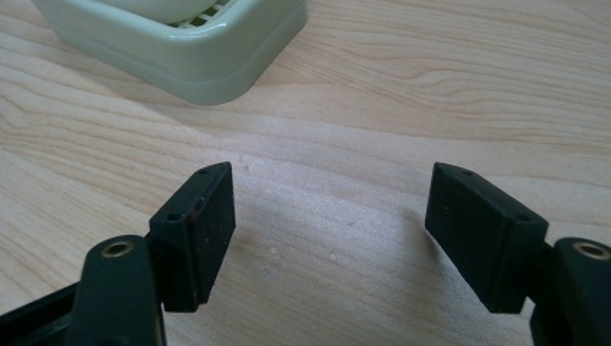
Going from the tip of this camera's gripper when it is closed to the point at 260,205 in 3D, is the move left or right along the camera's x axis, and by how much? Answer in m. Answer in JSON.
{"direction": "left", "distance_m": 0.025}

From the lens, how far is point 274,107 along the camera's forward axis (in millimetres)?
137

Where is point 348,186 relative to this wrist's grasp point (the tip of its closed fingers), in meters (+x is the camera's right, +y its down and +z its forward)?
(0.007, -0.003, 0.005)

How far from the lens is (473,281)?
74 mm

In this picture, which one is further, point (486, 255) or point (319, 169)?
point (319, 169)

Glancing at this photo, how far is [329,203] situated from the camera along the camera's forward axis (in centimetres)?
11.4

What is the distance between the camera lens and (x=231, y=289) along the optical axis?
3.98 inches

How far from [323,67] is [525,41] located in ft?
0.328

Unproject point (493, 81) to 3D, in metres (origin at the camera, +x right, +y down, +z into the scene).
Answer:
(0.085, -0.042, 0.140)

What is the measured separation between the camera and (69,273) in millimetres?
105

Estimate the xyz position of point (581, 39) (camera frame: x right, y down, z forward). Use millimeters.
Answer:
(134, -65, 151)

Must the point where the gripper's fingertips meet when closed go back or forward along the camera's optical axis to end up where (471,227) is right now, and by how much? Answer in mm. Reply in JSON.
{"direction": "back", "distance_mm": 38}

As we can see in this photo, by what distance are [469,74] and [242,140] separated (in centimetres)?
10.7

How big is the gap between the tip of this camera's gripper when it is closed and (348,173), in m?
0.014

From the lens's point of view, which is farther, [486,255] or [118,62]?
[118,62]

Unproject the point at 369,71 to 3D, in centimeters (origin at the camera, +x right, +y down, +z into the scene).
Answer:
(3.0, -4.8, 14.5)

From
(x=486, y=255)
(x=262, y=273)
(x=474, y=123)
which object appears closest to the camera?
(x=486, y=255)

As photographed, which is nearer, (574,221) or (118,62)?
(574,221)

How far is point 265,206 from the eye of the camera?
114 millimetres

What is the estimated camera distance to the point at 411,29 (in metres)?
0.159

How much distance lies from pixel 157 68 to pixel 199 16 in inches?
1.29

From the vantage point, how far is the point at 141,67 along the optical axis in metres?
0.137

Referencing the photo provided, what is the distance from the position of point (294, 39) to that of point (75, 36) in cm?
10.6

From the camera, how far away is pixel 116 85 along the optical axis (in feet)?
0.480

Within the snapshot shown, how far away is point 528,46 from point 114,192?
196 millimetres

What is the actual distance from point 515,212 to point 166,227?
7.2 cm

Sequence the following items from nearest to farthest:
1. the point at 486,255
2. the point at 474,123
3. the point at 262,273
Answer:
1. the point at 486,255
2. the point at 262,273
3. the point at 474,123
